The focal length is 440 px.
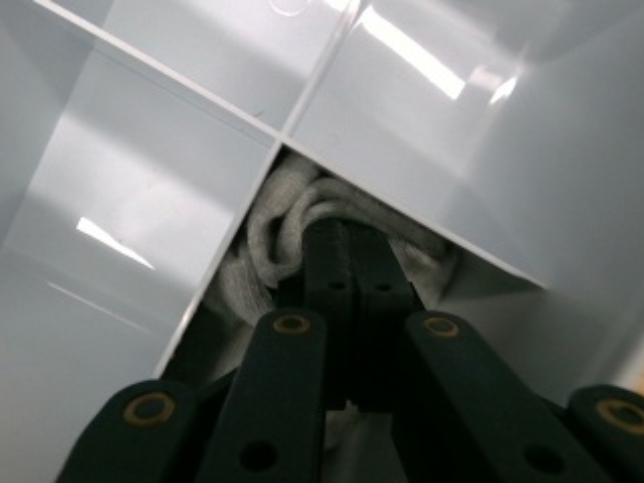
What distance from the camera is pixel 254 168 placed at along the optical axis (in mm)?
130

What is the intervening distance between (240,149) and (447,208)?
0.065 meters

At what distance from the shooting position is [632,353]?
0.063 meters

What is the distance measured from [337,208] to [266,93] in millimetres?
52

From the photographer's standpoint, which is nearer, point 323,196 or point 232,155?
point 323,196

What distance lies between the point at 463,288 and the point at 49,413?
0.100 metres

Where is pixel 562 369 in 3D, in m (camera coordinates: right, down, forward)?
(0.040, 0.021, 0.075)

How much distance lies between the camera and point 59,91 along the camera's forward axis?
0.379ft

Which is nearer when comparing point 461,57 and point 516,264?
point 516,264

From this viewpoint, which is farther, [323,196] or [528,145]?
[528,145]

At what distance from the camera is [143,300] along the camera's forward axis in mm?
134

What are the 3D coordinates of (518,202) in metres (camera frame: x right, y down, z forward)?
(0.048, -0.010, 0.110)

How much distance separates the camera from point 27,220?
0.127 m

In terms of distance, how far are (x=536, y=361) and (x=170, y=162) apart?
10.7cm

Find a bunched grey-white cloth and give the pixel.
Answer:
(280, 232)

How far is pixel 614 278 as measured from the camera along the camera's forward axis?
0.243 feet

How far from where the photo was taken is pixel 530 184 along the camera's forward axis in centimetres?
10.9

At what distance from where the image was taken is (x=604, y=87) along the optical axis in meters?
0.101
